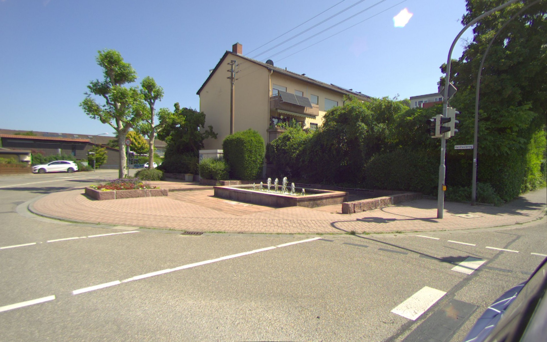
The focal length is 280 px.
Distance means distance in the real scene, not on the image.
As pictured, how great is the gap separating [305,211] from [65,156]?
3832 centimetres

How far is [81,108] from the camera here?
16.0 meters

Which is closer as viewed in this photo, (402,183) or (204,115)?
(402,183)

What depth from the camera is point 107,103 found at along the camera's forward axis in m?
15.5

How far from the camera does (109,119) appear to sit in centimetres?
1706

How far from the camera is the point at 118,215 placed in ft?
27.2

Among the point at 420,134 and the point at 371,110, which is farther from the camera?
the point at 371,110

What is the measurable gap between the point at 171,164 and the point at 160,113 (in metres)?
6.53

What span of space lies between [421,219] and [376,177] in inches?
249

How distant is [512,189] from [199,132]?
28207 mm

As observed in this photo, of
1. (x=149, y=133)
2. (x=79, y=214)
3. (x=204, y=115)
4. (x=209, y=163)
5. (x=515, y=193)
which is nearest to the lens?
(x=79, y=214)

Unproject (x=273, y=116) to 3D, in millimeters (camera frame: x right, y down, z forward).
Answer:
(333, -4424, 25279)

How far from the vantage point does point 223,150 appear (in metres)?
21.6

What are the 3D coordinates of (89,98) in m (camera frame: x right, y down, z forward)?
(-10.27, -3.80, 16.05)

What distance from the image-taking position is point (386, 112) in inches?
599

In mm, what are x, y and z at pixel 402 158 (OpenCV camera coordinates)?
(6294, -398, 13355)

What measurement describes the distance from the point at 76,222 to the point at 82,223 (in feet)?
0.83

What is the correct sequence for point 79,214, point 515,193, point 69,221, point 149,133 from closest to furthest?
point 69,221
point 79,214
point 515,193
point 149,133

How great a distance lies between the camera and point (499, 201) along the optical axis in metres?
11.4

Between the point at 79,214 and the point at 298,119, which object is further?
the point at 298,119

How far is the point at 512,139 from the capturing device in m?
13.3

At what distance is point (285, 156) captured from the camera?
19.8 metres

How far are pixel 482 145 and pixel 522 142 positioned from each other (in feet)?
9.56
